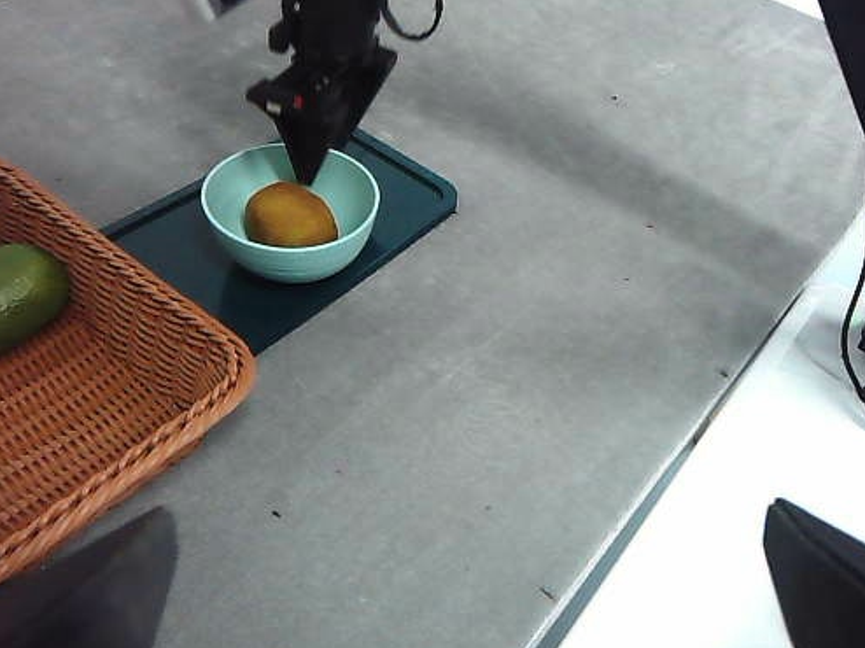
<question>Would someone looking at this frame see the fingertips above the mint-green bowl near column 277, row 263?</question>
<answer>no</answer>
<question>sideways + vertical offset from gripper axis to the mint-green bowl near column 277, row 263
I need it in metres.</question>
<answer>left: 0.134 metres, down: 0.073 metres</answer>
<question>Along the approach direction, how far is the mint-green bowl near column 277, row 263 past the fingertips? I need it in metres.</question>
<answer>0.415 metres</answer>
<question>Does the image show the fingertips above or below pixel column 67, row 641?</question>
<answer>above</answer>
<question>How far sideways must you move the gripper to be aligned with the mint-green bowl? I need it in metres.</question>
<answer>left: 0.134 metres</answer>
